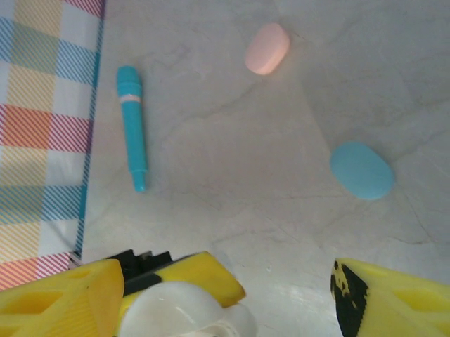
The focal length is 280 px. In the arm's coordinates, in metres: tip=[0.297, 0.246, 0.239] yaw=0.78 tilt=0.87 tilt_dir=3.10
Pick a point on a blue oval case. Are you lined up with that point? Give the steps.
Blue oval case: at (361, 171)
Where the gripper would land if lowered straight down: (373, 227)
Error right in the picture ≈ 0.000 m
Error up in the picture ≈ 0.052 m
Picture right, in the arm's axes = (cos(yaw), sin(yaw)) = (cos(0.78), sin(0.78)) = (0.711, 0.703)
Picture up, in the arm's axes = (-sin(yaw), cos(yaw)) = (-0.703, 0.711)
Move = error right × picture right + error up × picture up = 0.000 × (0.711, 0.703) + 0.052 × (-0.703, 0.711) = (-0.037, 0.037) m
New position = tip + move = (0.297, 0.246) + (-0.037, 0.037) = (0.260, 0.283) m
Distance to move = √((-0.037)² + 0.037²) = 0.052 m
Lined up (within 0.02 m)? 0.052 ≥ 0.02, so no
